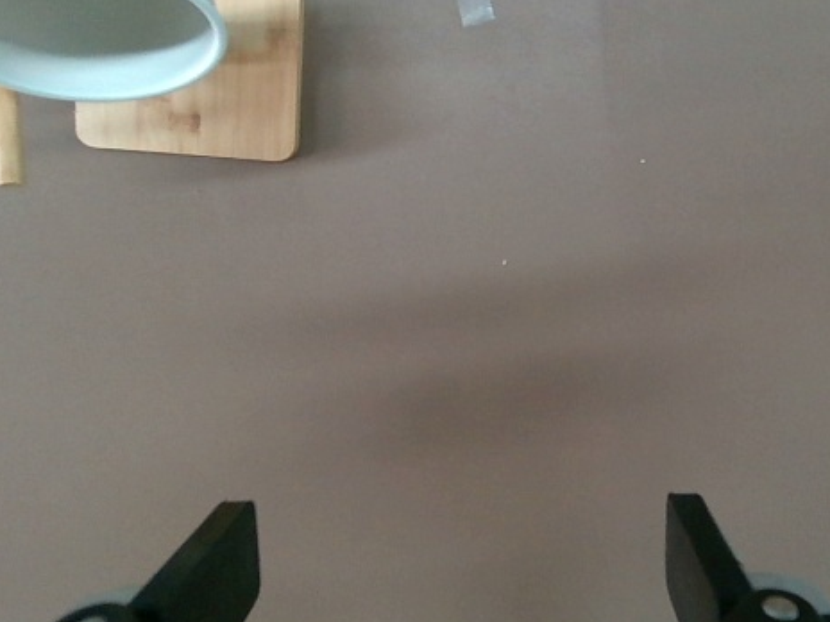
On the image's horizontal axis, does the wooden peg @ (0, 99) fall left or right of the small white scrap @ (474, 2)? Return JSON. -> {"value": "left"}
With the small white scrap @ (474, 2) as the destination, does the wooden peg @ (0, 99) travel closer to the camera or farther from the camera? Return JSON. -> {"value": "farther"}
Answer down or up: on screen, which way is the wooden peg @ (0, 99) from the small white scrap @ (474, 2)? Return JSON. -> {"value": "down"}
